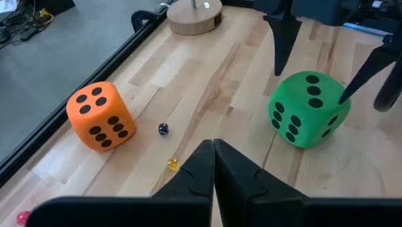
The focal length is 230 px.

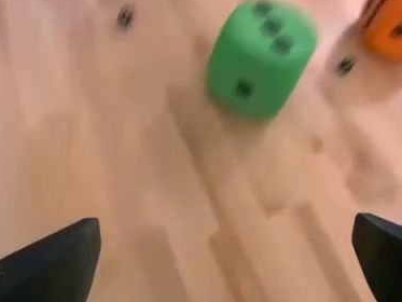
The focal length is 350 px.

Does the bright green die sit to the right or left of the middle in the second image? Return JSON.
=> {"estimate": "right"}
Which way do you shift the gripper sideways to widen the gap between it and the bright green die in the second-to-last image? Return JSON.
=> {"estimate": "left"}
